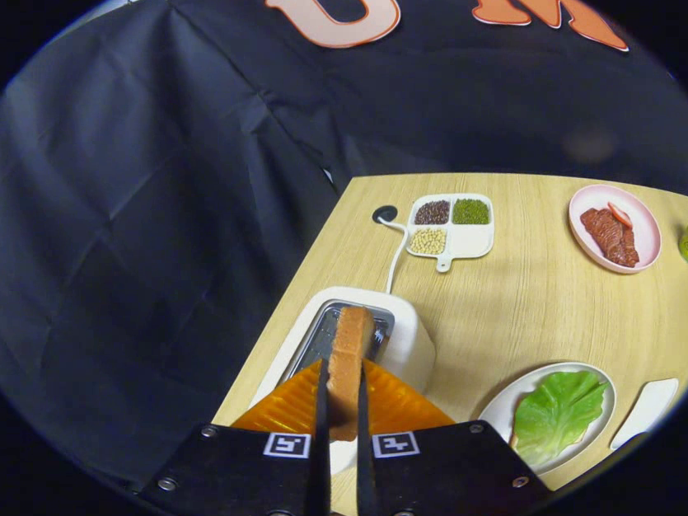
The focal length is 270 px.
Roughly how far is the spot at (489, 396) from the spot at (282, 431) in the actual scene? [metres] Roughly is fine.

0.32 metres.

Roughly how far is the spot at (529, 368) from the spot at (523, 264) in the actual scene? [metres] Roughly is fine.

0.19 metres.

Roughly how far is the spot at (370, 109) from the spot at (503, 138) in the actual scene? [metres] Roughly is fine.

0.38 metres.

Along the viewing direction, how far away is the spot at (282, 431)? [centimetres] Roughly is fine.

7 centimetres.

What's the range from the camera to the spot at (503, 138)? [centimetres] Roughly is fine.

51 centimetres.

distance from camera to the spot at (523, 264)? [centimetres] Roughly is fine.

37 centimetres.

